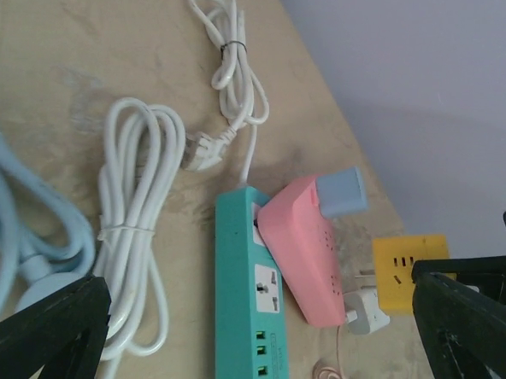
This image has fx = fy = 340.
Input: If this photo were flipped upside down, would the pink power strip at (295, 231) appear below the teal power strip at (250, 312)?
Output: Yes.
Input: Viewing this photo on a small screen that starts at the top and scrolls down, which of the teal power strip at (250, 312) or the pink power strip at (295, 231) comes into view first?
Output: The pink power strip.
